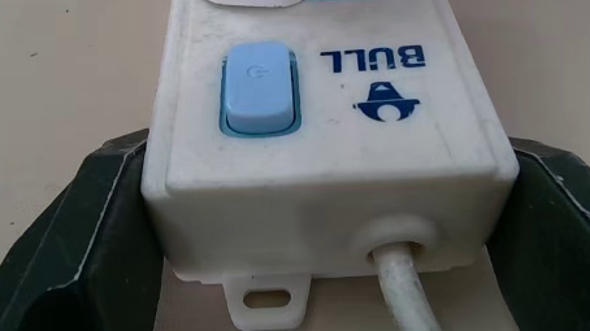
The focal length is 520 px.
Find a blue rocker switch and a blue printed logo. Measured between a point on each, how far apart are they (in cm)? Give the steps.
Blue rocker switch: at (260, 107), depth ≈ 7.6 cm
Blue printed logo: at (384, 94), depth ≈ 8.2 cm
Difference across the image ≈ 1.9 cm
Depth difference = 8.2 - 7.6 = 0.6 cm
Straight-line distance = sqrt(difference across the image^2 + depth difference^2) = sqrt(1.9^2 + 0.6^2) = 2.0 cm
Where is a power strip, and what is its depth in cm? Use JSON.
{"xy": [376, 148], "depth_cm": 7.4}
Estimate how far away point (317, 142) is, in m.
0.08
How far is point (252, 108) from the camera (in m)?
0.08
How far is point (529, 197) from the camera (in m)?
0.07
